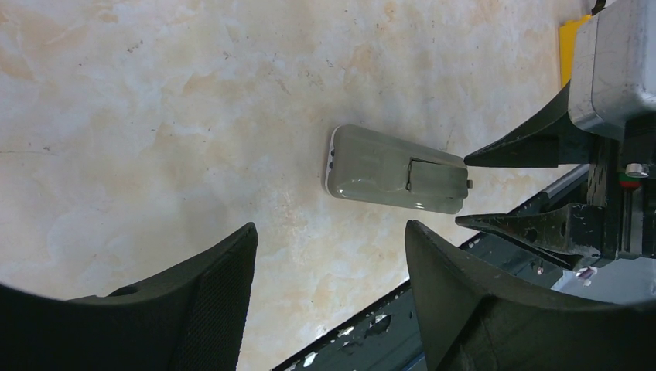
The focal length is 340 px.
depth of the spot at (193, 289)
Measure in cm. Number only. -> 7.8
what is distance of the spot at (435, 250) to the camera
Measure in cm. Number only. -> 10.8
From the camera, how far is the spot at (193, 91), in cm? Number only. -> 17.9
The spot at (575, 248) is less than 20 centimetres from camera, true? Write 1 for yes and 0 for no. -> 1
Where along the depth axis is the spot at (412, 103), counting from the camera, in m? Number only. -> 0.268
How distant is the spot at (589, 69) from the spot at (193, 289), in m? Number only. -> 0.144
